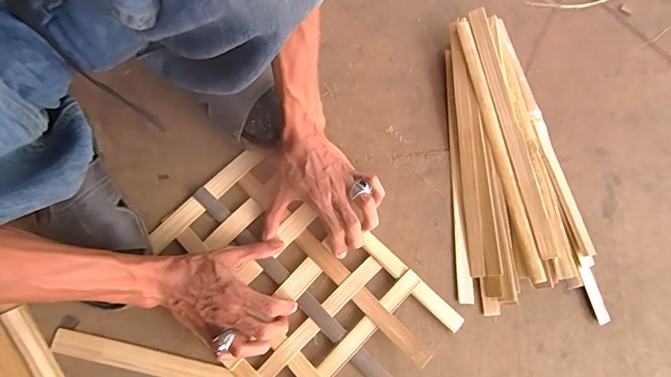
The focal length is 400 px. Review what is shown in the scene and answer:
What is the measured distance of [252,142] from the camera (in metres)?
0.519

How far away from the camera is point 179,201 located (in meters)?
0.518

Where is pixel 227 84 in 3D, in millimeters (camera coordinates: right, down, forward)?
(-95, -92, 365)

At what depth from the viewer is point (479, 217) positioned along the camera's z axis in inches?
18.82

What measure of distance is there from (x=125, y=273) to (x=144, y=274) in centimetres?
1.8

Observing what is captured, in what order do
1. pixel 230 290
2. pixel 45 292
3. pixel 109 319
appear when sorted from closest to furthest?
1. pixel 45 292
2. pixel 230 290
3. pixel 109 319

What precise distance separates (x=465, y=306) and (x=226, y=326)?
0.907 ft

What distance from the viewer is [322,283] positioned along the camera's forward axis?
475mm

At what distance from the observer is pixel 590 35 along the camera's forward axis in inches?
21.69

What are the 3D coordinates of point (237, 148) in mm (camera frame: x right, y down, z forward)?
(-126, -51, 532)

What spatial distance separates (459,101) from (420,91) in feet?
0.181

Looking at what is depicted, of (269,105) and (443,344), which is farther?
(269,105)

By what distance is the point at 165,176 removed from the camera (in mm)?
529

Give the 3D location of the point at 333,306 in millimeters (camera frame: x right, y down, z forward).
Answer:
(-1, 141, 466)

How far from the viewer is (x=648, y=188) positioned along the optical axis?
48.4cm

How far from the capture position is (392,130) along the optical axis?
52.8 centimetres

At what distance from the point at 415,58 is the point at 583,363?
44.5 centimetres

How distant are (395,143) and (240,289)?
0.265 meters

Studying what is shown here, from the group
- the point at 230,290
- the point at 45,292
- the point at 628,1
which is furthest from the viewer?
the point at 628,1

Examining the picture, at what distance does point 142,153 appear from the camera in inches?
21.27

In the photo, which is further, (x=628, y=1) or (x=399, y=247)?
(x=628, y=1)

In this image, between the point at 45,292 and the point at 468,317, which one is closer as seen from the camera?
the point at 45,292

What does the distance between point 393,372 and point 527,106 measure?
0.375 meters
